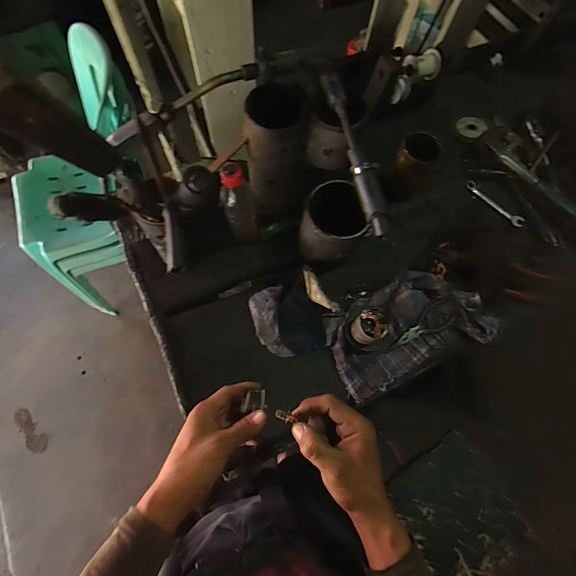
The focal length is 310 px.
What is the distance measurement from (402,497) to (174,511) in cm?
67.9

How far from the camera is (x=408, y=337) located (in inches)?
22.86

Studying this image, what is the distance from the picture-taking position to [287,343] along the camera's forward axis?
57.1 cm

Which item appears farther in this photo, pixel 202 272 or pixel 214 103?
pixel 214 103

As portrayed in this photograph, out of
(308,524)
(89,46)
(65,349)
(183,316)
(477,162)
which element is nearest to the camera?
(308,524)

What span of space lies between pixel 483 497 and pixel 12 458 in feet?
5.353

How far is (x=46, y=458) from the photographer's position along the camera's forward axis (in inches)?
49.04

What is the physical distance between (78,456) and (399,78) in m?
1.654

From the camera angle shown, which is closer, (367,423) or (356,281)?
(367,423)

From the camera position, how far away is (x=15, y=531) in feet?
3.759

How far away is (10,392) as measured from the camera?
131.2 centimetres

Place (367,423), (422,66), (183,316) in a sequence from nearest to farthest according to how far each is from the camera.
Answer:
(367,423)
(183,316)
(422,66)

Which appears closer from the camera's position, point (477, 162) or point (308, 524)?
point (308, 524)

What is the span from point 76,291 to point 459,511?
54.72 inches

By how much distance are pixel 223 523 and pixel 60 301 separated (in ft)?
4.793

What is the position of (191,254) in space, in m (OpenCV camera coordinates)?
(-0.186, -0.065, 0.605)

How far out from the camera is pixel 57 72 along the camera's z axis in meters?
1.574

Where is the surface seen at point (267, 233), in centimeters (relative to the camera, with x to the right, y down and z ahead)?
(-4.1, -10.8, 62.5)

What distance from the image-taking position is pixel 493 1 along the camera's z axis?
124.2 centimetres

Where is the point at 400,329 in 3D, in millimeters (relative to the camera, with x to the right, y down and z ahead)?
(207, 76, 579)

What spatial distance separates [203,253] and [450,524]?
86.4 cm

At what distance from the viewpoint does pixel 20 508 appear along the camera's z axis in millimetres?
1173

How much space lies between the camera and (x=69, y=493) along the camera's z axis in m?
1.205
